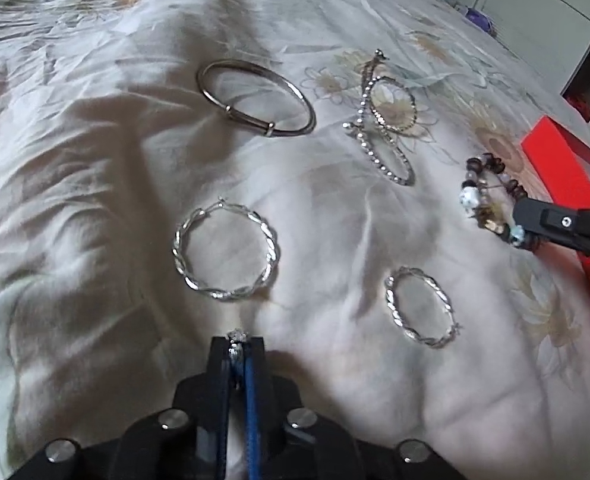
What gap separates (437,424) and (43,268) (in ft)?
0.48

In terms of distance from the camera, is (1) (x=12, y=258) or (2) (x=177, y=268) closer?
(1) (x=12, y=258)

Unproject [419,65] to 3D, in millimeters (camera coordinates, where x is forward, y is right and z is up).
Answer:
(326, 131, 174)

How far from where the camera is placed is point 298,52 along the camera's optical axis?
9.89 inches

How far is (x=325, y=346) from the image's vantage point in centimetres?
12.4

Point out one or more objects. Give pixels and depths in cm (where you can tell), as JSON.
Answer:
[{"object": "smaller twisted hoop", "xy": [421, 306]}, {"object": "flowered bedspread", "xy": [5, 161], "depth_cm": 10.0}, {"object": "sparkling chain bracelet", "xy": [382, 127]}, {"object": "large twisted silver hoop", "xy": [223, 251]}, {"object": "plain silver bangle", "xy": [255, 100]}, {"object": "small silver ring", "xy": [236, 339]}]

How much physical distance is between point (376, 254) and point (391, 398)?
62mm

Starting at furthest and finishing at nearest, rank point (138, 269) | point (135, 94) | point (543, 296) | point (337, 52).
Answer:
point (337, 52) → point (543, 296) → point (135, 94) → point (138, 269)

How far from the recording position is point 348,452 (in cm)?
6.9

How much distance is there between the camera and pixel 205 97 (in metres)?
0.17

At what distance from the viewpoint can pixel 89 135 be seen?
0.381ft

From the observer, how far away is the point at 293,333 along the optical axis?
0.12 meters

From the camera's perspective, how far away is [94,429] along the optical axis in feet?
0.26

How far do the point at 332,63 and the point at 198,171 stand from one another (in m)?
0.16

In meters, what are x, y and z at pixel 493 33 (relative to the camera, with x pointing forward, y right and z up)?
(1.507, 1.103, 1.084)

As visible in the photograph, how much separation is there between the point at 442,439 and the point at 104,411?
4.71 inches

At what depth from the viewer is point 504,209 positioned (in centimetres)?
19.9

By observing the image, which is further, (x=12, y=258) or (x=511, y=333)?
(x=511, y=333)
